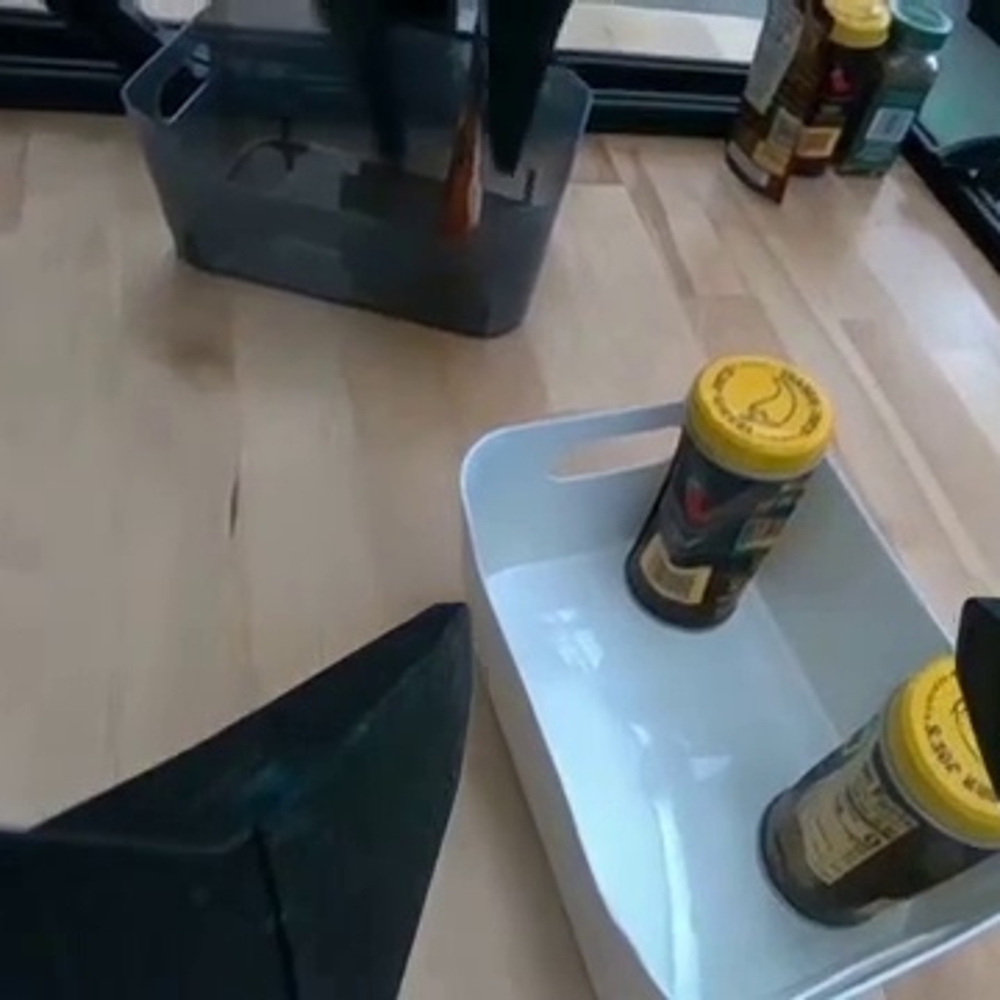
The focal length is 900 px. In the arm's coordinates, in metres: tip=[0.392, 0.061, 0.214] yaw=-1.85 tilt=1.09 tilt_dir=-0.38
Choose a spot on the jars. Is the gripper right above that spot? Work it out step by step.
Jars: pixel (731, 484)
Spot straight below the gripper: below the image
Gap right in the image ≈ 0.051 m
Gap up in the image ≈ 0.145 m
Image right, in the arm's axes = (cos(yaw), sin(yaw)) = (cos(-1.85), sin(-1.85)) = (-0.276, -0.961)
Image up, in the arm's axes = (-sin(yaw), cos(yaw)) = (0.961, -0.276)
Move = gap right × image right + gap up × image up = 0.051 × (-0.276, -0.961) + 0.145 × (0.961, -0.276) = (0.125, -0.089) m
New position = tip + move = (0.392, 0.061) + (0.125, -0.089) = (0.517, -0.028) m
Length of the move = √(0.125² + (-0.089)²) = 0.153 m
Lined up (within 0.02 m)? 0.153 ≥ 0.02, so no
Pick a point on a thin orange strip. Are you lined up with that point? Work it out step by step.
Thin orange strip: pixel (462, 173)
Spot straight below the gripper: below the image
Gap right in the image ≈ -0.059 m
Gap up in the image ≈ 0.319 m
Image right, in the arm's axes = (cos(yaw), sin(yaw)) = (cos(-1.85), sin(-1.85)) = (-0.276, -0.961)
Image up, in the arm's axes = (-sin(yaw), cos(yaw)) = (0.961, -0.276)
Move = gap right × image right + gap up × image up = -0.059 × (-0.276, -0.961) + 0.319 × (0.961, -0.276) = (0.323, -0.031) m
New position = tip + move = (0.392, 0.061) + (0.323, -0.031) = (0.715, 0.030) m
Length of the move = √(0.323² + (-0.031)²) = 0.324 m
Lined up (within 0.02 m)? 0.324 ≥ 0.02, so no
